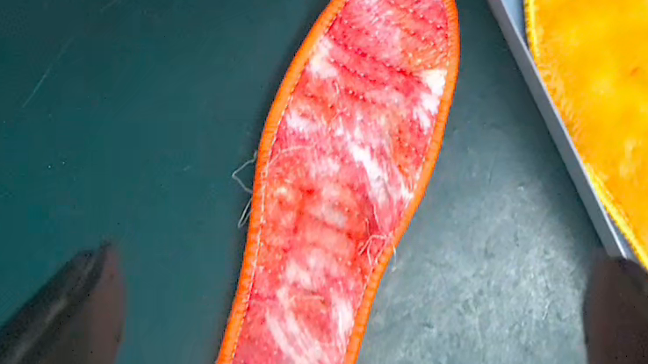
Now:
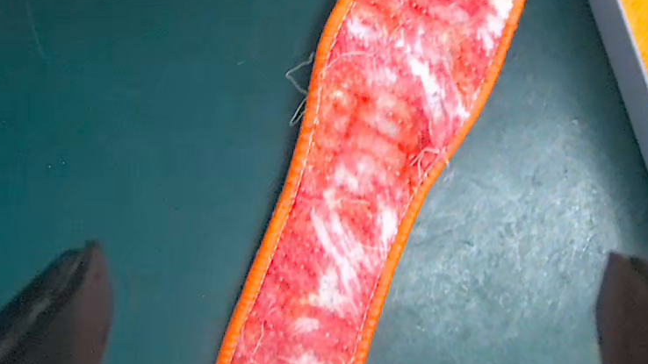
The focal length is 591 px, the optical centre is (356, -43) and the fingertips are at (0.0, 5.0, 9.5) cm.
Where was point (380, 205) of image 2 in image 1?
[334, 298]
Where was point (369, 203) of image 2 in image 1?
[322, 297]
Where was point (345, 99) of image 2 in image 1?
[289, 194]
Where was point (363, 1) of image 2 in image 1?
[300, 94]
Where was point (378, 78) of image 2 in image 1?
[320, 169]
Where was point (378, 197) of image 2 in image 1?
[331, 290]
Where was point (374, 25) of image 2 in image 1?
[313, 117]
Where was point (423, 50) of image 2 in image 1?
[363, 136]
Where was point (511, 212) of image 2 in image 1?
[467, 288]
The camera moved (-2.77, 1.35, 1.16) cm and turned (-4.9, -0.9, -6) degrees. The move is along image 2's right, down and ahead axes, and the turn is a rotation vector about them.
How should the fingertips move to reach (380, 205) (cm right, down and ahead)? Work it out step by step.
Match in image 1: (334, 298)
Lens distortion: small
With the camera's turn undone = (334, 298) rotated by (4.9, 0.9, 6) degrees = (313, 230)
Shift in x = 313 - 380 = -67 px
Pixels from centre = 313 - 356 = -43 px
Depth = (focal length * move right - pixels from centre * move ahead) / shift = (591 * (-2.77) - (-43) * 1.16) / (-67) = (-1637.07 - (-49.88)) / (-67) = -1587.19 / (-67) = 23.7 cm
Right of the camera: about 1.0 cm
Down from the camera: about 9.3 cm
From the fingertips = (right, down, depth) - fingertips = (1.0, 9.3, 23.7) - (0.0, 5.0, 9.5) = (1.0, 4.3, 14.2) cm
Is that point where the fingertips would close? no
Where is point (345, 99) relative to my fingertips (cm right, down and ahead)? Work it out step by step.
Match in image 1: (289, 194)
Lens distortion: small
With the camera's turn undone = (289, 194) rotated by (4.9, 0.9, 6) degrees = (279, 129)
Shift in x = 279 - 345 = -66 px
Pixels from centre = 279 - 356 = -77 px
Depth = (focal length * move right - pixels from centre * move ahead) / shift = (591 * (-2.77) - (-77) * 1.16) / (-66) = (-1637.07 - (-89.32)) / (-66) = -1547.75 / (-66) = 23.5 cm
Right of the camera: about -0.4 cm
Down from the camera: about 5.3 cm
From the fingertips = (right, down, depth) - fingertips = (-0.4, 5.3, 23.5) - (0.0, 5.0, 9.5) = (-0.4, 0.3, 14.0) cm
Is that point where the fingertips would close? no
